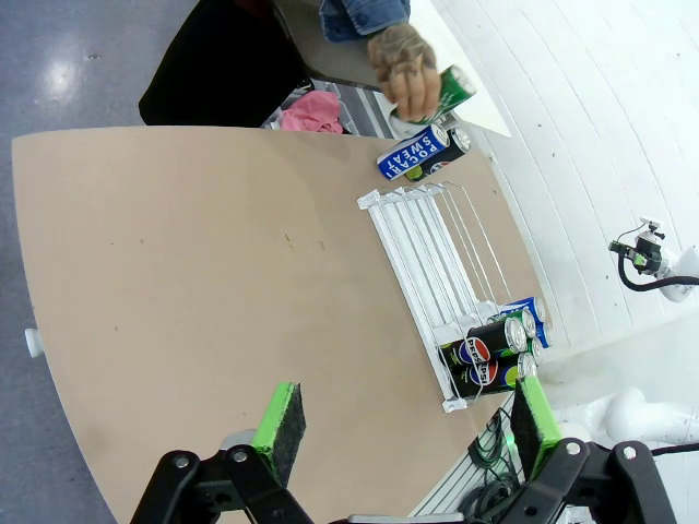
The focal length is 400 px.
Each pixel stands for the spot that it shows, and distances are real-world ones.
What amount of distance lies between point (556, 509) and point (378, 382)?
0.479 metres

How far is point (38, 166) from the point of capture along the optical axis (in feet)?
1.004

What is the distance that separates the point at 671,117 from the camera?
1368mm

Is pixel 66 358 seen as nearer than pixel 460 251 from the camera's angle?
Yes

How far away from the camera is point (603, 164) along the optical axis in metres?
1.660

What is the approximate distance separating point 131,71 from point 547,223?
212.4cm

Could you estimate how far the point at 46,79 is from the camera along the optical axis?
1.055 meters

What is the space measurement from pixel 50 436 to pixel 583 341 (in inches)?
93.04

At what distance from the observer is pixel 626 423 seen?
749mm

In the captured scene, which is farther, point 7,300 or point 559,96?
point 559,96

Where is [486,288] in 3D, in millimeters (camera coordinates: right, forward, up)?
(307, 844, -50)

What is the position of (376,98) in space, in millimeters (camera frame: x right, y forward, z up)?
(181, 2396, 1077)

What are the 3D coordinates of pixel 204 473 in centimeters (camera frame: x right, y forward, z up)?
(-3.9, 9.3, -5.6)

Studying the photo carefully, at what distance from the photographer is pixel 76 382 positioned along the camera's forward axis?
283mm

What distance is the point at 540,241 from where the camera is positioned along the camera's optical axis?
1.957 metres

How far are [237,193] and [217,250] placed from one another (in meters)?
0.084

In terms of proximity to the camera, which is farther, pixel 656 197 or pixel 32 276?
pixel 656 197

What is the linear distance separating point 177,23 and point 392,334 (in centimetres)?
187.1

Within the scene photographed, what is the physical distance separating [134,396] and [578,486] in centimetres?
35.5

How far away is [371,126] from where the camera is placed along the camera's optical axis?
240.5 centimetres

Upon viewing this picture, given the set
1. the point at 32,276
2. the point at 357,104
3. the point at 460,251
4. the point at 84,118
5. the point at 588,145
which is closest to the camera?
the point at 32,276

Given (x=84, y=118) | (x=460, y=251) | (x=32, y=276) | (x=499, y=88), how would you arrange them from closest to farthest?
(x=32, y=276) < (x=460, y=251) < (x=84, y=118) < (x=499, y=88)

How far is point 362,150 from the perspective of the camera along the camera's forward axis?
0.688 m
